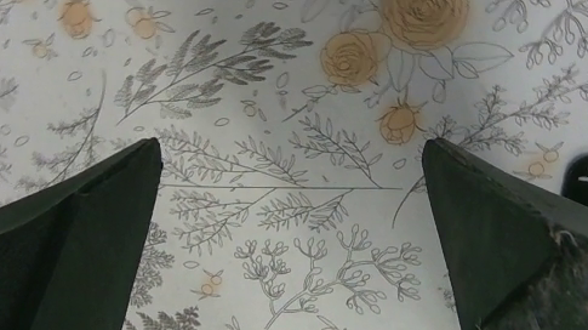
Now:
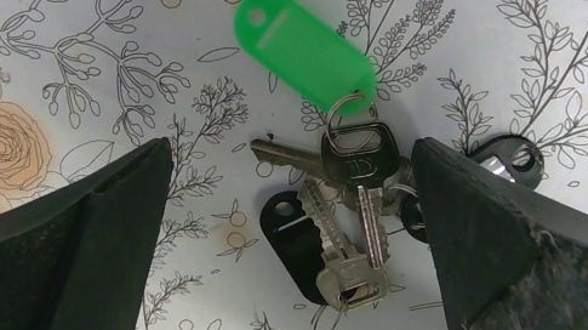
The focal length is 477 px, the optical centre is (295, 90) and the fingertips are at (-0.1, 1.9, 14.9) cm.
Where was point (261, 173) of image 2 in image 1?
out of view
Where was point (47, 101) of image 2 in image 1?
[492, 0]
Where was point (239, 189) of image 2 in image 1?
[570, 137]
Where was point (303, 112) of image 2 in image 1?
out of view
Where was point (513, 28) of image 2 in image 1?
out of view
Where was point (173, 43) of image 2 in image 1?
out of view
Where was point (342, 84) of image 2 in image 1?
out of view
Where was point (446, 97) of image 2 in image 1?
out of view
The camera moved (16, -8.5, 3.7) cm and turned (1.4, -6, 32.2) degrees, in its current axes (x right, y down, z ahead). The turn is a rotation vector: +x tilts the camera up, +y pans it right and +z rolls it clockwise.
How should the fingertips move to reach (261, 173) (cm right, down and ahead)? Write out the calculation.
Match in image 1: out of view, so can't triangulate
Depth: about 16.2 cm
Right of the camera = (x - centre x) * depth / focal length = (261 - 295) * 16.2 / 477 = -1.2 cm
Down from the camera = (y - centre y) * depth / focal length = (173 - 90) * 16.2 / 477 = 2.8 cm
From the fingertips = (right, down, depth) - fingertips = (-1.2, 2.8, 16.2) - (-0.1, 1.9, 14.9) = (-1.1, 0.9, 1.3) cm
Would closing now pinch that exact spot? maybe
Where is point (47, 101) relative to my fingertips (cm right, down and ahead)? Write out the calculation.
Match in image 1: (492, 0)
Lens distortion: small
With the camera's turn undone = (492, 0) rotated by (-1.4, 6, -32.2) degrees = (469, -100)
Parallax in x = 469 - 47 = 422 px
Pixels from centre = 469 - 295 = 174 px
Depth = (focal length * move right - pixels from centre * move ahead) / parallax = (477 * 16 - 174 * 3.7) / 422 = (7632 - 643.8) / 422 = 6988.2 / 422 = 16.6 cm
Right of the camera = (x - centre x) * depth / focal length = (47 - 295) * 16.6 / 477 = -8.6 cm
Down from the camera = (y - centre y) * depth / focal length = (101 - 90) * 16.6 / 477 = 0.4 cm
From the fingertips = (right, down, depth) - fingertips = (-8.6, 0.4, 16.6) - (-0.1, 1.9, 14.9) = (-8.5, -1.5, 1.7) cm
Would closing now pinch that exact spot? no
